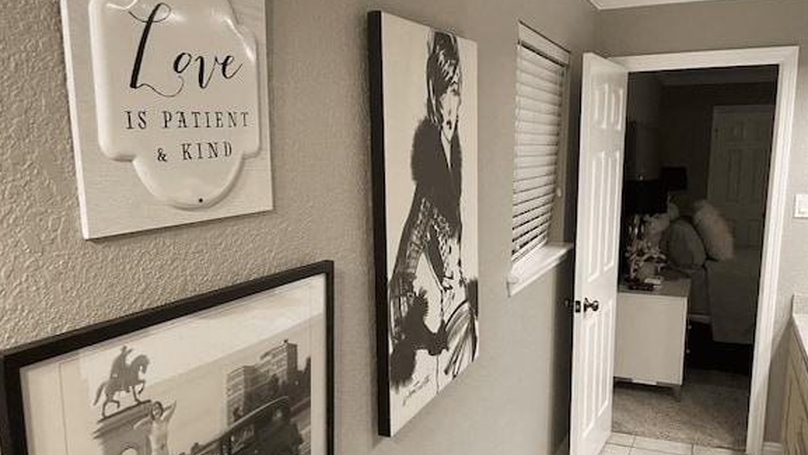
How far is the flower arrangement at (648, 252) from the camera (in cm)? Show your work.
Edge pixels: (646, 215), (644, 280)
True span ~ 43.5 cm
Span in pixels = sqrt((646 - 644)**2 + (280 - 215)**2) = 65 px
Focal length ~ 720 px
Distance = focal length * true span / span in pixels = 720 * 43.5 / 65 = 481.8 cm
